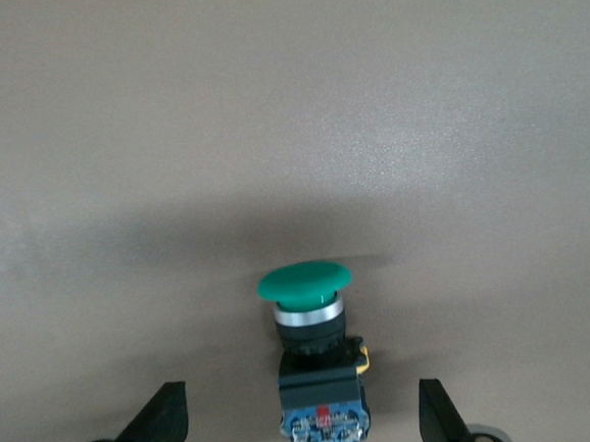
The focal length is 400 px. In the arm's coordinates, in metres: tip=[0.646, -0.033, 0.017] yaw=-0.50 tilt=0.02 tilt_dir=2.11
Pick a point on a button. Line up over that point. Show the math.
Button: at (311, 349)
Spot straight below the gripper: (303, 387)
Error right in the picture: about 0.004 m
Error up in the picture: about 0.014 m
Picture right, in the arm's axes = (cos(yaw), sin(yaw)) = (cos(-0.50), sin(-0.50)) = (0.878, -0.479)
Picture up, in the arm's axes = (-sin(yaw), cos(yaw)) = (0.479, 0.878)
Move = error right * picture right + error up * picture up = 0.004 * (0.878, -0.479) + 0.014 * (0.479, 0.878) = (0.010, 0.010) m
New position = tip + move = (0.646, -0.033) + (0.010, 0.010) = (0.656, -0.023) m
Distance to move = sqrt(0.010^2 + 0.010^2) = 0.014 m
Lined up before the move (within 0.02 m)? 0.014 < 0.02, so yes
